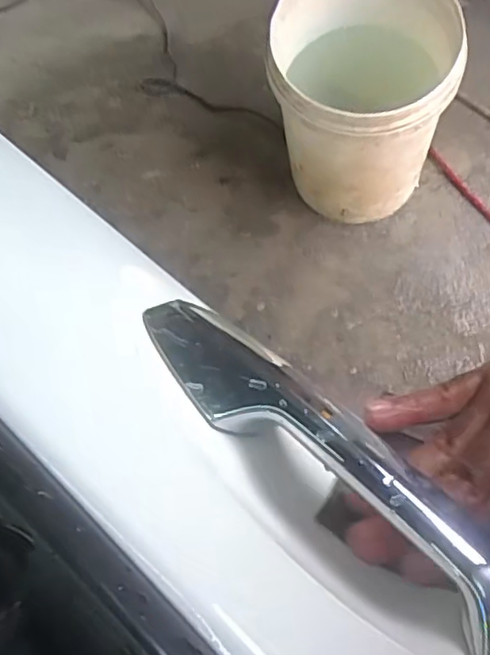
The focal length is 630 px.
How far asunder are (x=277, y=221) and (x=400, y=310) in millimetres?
317

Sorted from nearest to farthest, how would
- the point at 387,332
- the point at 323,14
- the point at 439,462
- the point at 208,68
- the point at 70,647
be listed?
the point at 70,647, the point at 439,462, the point at 323,14, the point at 387,332, the point at 208,68

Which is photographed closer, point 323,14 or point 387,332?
point 323,14

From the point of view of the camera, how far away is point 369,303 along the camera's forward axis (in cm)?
123.7

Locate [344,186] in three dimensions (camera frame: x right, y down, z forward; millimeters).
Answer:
(184, -256, 1149)

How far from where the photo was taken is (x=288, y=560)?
6.75 inches

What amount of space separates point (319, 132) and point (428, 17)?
1.141 ft

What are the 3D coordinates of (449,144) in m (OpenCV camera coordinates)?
(0.441, -0.393, 1.336)

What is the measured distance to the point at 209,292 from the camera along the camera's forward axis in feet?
4.253

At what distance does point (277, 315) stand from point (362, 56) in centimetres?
50.2

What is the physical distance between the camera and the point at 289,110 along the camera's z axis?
99.9 centimetres

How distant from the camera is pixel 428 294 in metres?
1.226

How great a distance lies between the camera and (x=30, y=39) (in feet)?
4.970

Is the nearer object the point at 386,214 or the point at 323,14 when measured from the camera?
the point at 323,14

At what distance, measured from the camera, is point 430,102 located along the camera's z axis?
3.122 feet

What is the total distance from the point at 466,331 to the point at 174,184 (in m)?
0.690

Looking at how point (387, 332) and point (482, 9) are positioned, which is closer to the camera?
point (387, 332)

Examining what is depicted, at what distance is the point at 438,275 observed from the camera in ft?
4.062

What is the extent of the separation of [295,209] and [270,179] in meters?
0.090

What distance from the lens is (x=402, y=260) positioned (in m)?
1.257

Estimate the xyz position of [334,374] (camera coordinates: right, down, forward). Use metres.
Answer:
(0.174, 0.091, 1.193)

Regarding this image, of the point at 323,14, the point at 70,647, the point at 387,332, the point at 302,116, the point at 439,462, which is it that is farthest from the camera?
the point at 387,332

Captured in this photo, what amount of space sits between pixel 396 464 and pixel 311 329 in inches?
40.98
